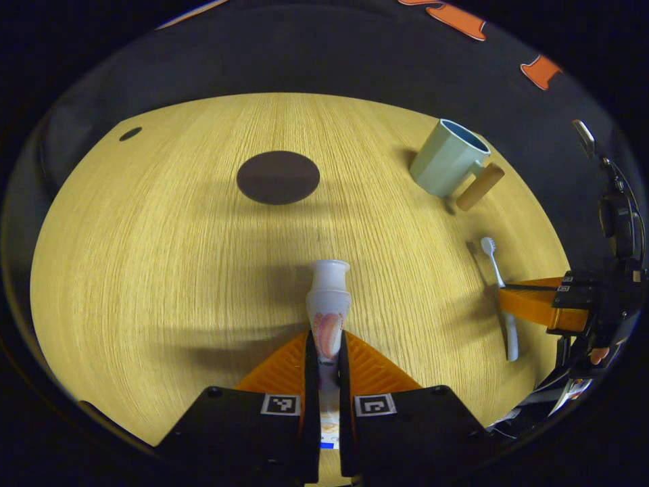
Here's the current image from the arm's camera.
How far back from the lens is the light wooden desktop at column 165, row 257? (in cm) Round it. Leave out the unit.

17

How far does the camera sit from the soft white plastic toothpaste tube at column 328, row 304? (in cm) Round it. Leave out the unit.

13

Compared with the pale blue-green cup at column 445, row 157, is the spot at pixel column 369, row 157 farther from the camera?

yep

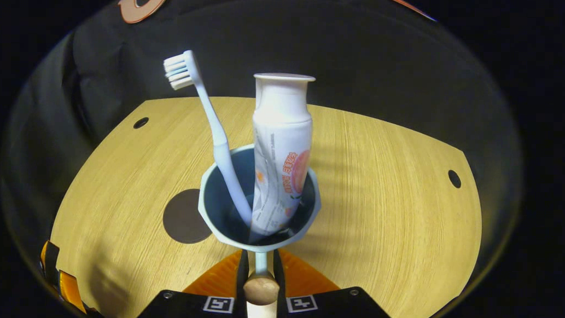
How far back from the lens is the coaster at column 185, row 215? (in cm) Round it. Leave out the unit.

21

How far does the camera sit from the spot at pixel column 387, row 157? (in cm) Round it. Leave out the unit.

31

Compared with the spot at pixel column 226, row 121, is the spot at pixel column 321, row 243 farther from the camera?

nope

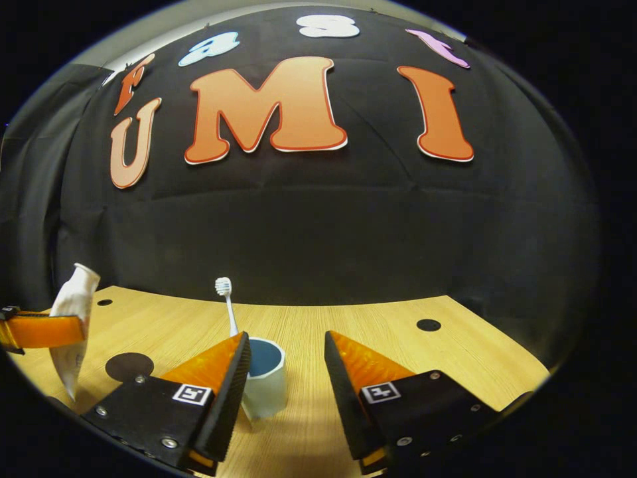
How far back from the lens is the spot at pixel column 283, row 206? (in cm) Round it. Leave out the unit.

43

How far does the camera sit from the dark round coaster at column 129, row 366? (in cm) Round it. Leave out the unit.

17

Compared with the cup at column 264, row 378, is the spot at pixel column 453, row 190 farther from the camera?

yep

